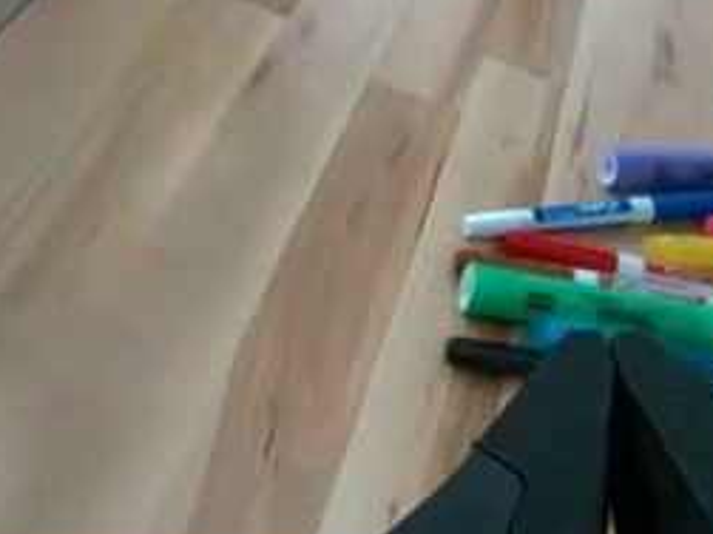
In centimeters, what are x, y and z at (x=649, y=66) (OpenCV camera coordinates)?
(15.7, -10.8, 47.2)

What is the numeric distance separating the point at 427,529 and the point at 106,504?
0.737 feet

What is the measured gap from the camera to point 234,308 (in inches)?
12.60

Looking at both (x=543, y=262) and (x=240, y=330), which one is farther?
(x=543, y=262)

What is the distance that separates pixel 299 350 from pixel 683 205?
188 millimetres

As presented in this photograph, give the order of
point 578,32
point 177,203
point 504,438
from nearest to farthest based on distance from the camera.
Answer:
point 504,438 → point 177,203 → point 578,32

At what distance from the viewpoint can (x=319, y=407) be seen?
0.302 meters

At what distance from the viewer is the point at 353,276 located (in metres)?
0.339

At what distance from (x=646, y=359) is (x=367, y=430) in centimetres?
21.2

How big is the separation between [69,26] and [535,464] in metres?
0.359

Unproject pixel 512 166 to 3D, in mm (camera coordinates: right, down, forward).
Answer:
(69, -44, 396)

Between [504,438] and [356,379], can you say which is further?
[356,379]

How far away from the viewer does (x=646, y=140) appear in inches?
16.95

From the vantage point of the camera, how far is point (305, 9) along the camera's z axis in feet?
1.418

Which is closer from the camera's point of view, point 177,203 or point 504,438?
point 504,438

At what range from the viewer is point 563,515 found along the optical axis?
0.063 metres

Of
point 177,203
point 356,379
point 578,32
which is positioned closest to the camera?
point 356,379

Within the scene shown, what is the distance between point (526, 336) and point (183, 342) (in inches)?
4.65

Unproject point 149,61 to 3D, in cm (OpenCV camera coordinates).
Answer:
(-8.0, -8.3, 38.5)

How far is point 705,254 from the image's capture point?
377mm

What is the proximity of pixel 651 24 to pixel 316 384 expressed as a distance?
0.318 metres

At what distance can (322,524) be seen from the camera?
0.279m

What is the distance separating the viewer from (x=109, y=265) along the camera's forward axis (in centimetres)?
32.0
